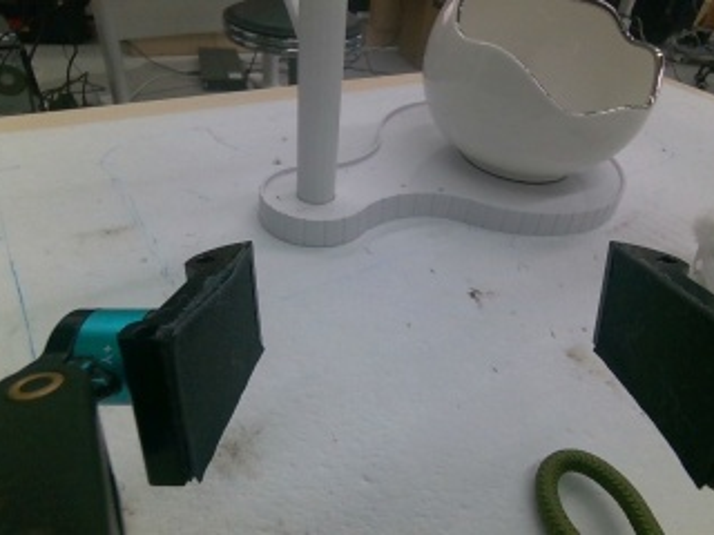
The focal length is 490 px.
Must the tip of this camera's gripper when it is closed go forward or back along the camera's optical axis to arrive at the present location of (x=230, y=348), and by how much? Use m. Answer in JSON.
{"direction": "back", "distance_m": 0.024}

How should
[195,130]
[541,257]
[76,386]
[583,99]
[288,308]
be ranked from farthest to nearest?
[195,130], [583,99], [541,257], [288,308], [76,386]

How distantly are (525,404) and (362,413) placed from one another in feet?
0.205

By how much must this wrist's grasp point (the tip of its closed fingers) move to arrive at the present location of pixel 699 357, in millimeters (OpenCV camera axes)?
(37, 7, -40)

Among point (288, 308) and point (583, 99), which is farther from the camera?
point (583, 99)

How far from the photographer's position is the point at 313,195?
0.249m

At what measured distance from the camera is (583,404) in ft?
0.599

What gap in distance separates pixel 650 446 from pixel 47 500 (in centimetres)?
18.8

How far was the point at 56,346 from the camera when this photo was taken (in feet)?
0.261

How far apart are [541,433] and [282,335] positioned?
0.346 feet

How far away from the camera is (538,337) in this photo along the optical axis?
0.684 ft

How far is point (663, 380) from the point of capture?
8.1cm

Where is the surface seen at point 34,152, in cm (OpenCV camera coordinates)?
(-18.6, -6.7, 29.0)

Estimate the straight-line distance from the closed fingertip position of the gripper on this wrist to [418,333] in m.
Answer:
0.095

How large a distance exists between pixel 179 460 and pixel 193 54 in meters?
2.469

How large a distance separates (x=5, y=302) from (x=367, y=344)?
0.144 m

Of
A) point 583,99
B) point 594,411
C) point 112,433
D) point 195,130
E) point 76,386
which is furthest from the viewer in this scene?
point 195,130

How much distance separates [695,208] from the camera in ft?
1.043

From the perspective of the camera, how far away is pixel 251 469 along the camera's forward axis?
153 mm

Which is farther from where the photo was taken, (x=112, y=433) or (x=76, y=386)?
(x=112, y=433)

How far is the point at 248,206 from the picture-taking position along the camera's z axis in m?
0.268

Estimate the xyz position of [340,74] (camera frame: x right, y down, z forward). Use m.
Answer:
(-0.007, -0.087, 0.218)

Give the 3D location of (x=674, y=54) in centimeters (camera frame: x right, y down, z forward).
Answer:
(219.1, -147.0, 318.6)

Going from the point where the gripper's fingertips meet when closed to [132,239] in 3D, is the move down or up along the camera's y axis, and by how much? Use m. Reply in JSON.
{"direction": "up", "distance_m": 0.021}

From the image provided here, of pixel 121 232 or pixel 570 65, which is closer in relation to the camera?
pixel 121 232

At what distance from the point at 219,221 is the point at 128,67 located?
2165mm

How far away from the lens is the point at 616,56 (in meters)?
0.283
